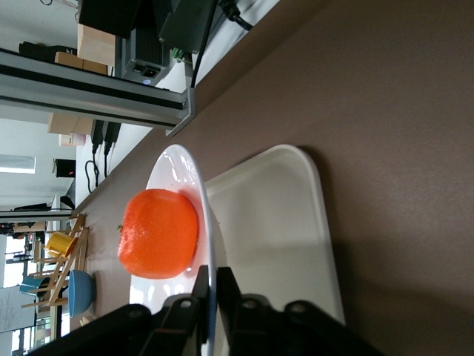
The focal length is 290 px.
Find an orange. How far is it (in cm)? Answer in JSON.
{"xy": [158, 233], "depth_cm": 19.5}
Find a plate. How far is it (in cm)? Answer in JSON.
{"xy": [175, 173], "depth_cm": 22.5}
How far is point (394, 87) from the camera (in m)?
0.164
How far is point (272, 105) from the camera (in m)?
0.247
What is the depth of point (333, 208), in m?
0.192
